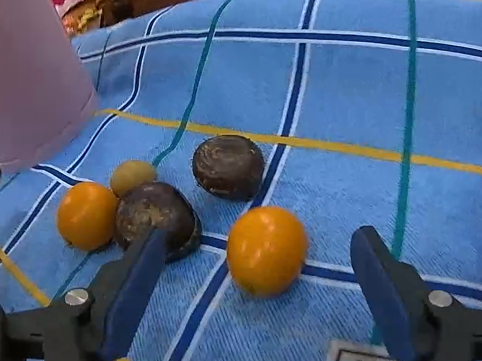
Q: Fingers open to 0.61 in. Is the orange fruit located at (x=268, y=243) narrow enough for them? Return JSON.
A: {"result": false}
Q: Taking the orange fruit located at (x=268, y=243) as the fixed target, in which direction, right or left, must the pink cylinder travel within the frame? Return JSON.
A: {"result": "right"}
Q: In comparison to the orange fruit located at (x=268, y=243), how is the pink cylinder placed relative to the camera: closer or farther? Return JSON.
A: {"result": "farther"}
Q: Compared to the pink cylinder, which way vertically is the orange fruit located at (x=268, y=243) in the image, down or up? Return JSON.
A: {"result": "down"}
